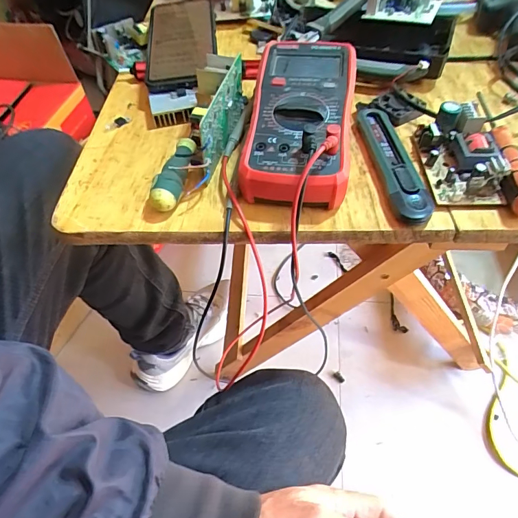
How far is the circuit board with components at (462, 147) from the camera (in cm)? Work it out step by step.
Edge pixels: (463, 102), (463, 206)
Actual size across the view ≈ 8.7 cm
Size in the image = 206 − 102 = 104 px
Focal length ≈ 400 px
Distance from the camera = focal length × actual size / size in the image = 400 × 8.7 / 104 = 33.5 cm
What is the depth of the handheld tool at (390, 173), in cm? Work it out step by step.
Edge pixels: (360, 107), (423, 223)
Actual size across the view ≈ 11.6 cm
Size in the image = √((423 − 360)² + (223 − 107)²) = 132 px
Distance from the camera = focal length × actual size / size in the image = 400 × 11.6 / 132 = 35.2 cm
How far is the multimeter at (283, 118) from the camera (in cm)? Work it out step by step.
Edge pixels: (300, 41), (288, 203)
Actual size across the view ≈ 14.4 cm
Size in the image = √((300 − 288)² + (203 − 41)²) = 162 px
Distance from the camera = focal length × actual size / size in the image = 400 × 14.4 / 162 = 35.6 cm
